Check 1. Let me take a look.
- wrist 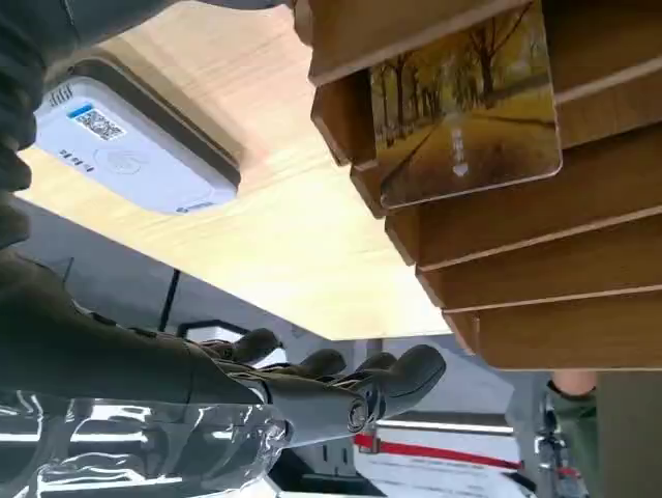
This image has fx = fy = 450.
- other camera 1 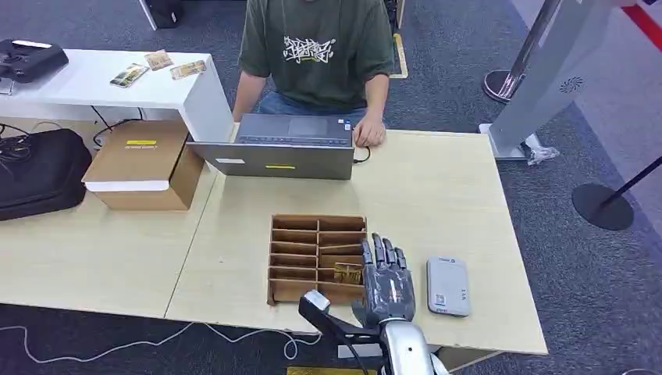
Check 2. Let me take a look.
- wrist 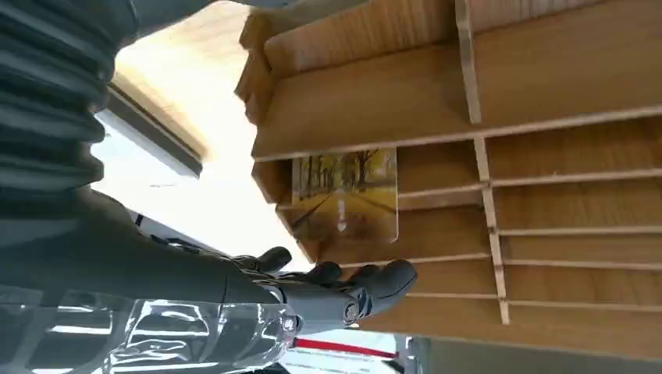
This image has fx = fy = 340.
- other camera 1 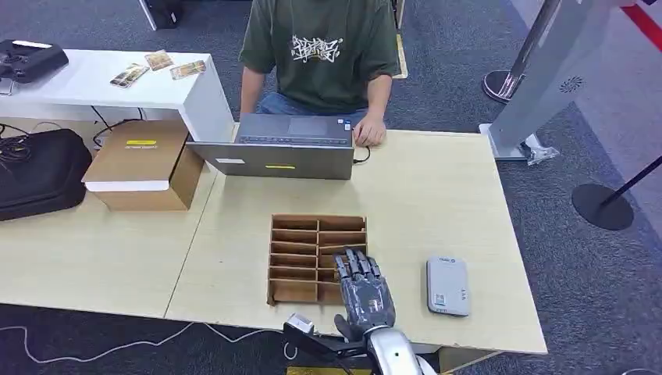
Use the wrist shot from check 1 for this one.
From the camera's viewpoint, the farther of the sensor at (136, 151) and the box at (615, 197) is the sensor.
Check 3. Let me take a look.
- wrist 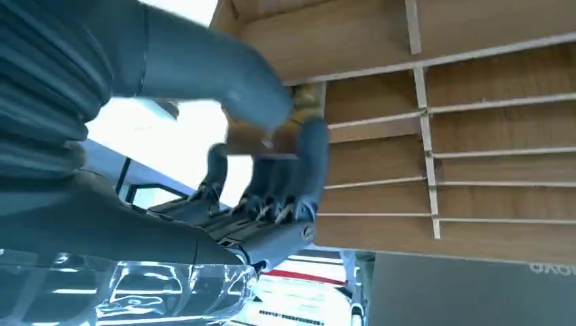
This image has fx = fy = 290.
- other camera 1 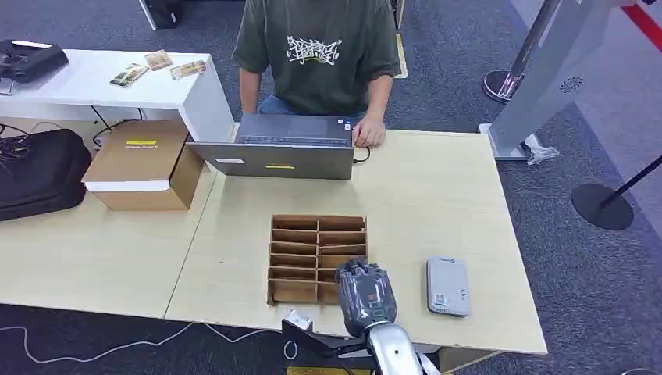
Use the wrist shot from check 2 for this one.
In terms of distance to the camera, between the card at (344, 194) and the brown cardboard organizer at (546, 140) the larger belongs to the card.
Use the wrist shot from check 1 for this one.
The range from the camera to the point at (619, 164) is 147 mm.
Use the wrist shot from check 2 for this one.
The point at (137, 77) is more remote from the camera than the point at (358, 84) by 89 mm.
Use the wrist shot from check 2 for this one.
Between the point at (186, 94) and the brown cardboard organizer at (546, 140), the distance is 243 mm.
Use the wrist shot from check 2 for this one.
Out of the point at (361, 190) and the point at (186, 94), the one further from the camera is the point at (186, 94).
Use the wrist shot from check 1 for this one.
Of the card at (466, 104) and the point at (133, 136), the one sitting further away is the point at (133, 136).
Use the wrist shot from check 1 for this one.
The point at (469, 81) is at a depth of 133 mm.
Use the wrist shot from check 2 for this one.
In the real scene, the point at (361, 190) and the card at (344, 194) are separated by 10 mm, point to point.
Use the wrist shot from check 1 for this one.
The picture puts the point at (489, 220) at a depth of 174 mm.
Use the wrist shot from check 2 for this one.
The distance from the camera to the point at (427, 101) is 139 mm.
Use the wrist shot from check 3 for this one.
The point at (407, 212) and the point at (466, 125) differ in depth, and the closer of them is the point at (466, 125).
